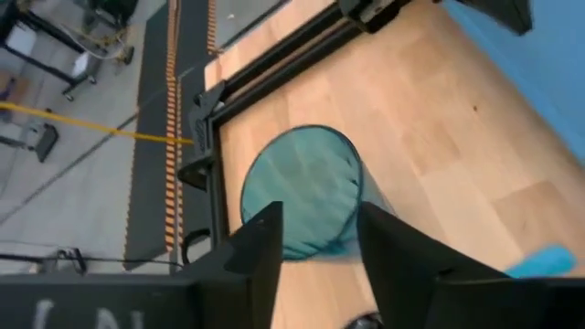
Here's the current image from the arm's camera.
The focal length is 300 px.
Query: Which object has the greater depth, pixel column 249, row 244 or pixel column 462, row 169?
Result: pixel column 462, row 169
Query: what is distance of pixel column 399, row 23 to the camera
Give it in mm.
Result: 373
Query: Depth reading at pixel column 313, row 27? Give it in mm.
Result: 426
Query: From the camera, how far is pixel column 260, row 227? Give it in mm.
Result: 84
Query: In the actual world, pixel column 249, row 244 is how far from pixel column 239, row 179? Give it in mm.
Result: 357
Query: From the camera's point of view, which is nearer: pixel column 119, row 213 or pixel column 239, row 179?
Result: pixel column 239, row 179
